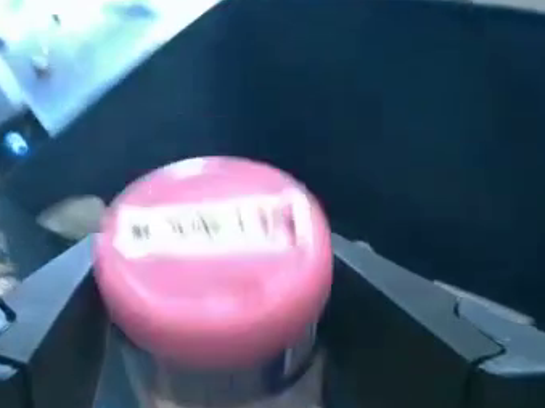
Please compute the straight-line distance between pixel [230, 272] and pixel [280, 203]. I need it in metres. Tell me briefly.
The estimated distance from pixel [280, 203] to pixel [230, 272] is 0.017 metres.

What's the distance to pixel [100, 267] from the camera position? I need it in metres. Tell me briefly.
The z-distance from the camera to pixel [100, 267] is 0.082 metres.

Does the camera see pixel [479, 71] from a shorter distance than pixel [280, 203]? True or false?
False.

closer one? pixel [94, 204] / pixel [230, 272]
Tell me briefly.
The nearer to the camera, of pixel [94, 204] and pixel [230, 272], is pixel [230, 272].

What is the depth value of pixel [380, 76]? I need it in metres. Tell me briefly.
The camera sees pixel [380, 76] at a depth of 0.411 metres.

I'd like the distance from the camera to pixel [298, 235]. I need it in metres. Tell me briefly.
Pixel [298, 235] sits 0.085 metres from the camera.

How far do you reckon pixel [380, 76] is from pixel [94, 204]? I need it in metres. Tell me briefly.
The straight-line distance between pixel [380, 76] and pixel [94, 204] is 0.242 metres.

Could you work out the distance between pixel [298, 235] and pixel [100, 267]? I need it in metres. Tell me briefly.
The estimated distance from pixel [100, 267] to pixel [298, 235] is 0.032 metres.

